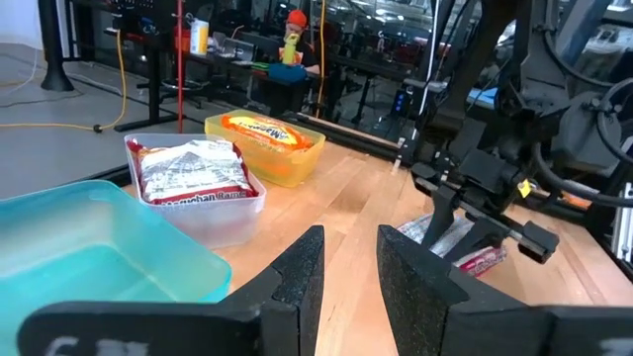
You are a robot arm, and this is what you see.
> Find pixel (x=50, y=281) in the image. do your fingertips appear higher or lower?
Higher
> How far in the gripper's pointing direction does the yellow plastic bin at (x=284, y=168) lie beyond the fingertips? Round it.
0.39 metres
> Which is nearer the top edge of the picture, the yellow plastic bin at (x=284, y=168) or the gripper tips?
The yellow plastic bin at (x=284, y=168)
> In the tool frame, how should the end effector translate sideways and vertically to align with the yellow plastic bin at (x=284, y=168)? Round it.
Left 0.07 metres, down 0.10 metres
